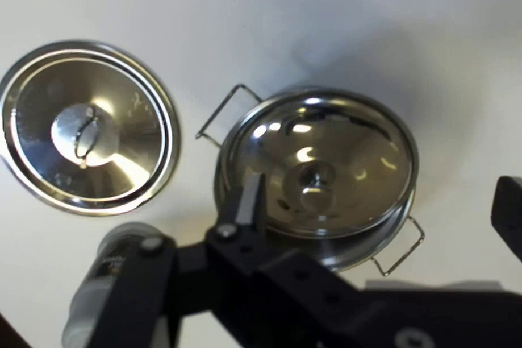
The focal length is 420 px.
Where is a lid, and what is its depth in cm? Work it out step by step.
Position in the image: (86, 124)
Edges: (31, 52), (140, 203)
Size in pixels = sqrt((140 - 31)**2 + (203 - 52)**2) = 186 px
Real size ~ 9.7 cm
Depth = focal length * real size / size in pixels = 420 * 9.7 / 186 = 21.9 cm
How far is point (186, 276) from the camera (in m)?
0.106
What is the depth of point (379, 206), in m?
0.202
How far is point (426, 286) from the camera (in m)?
0.274
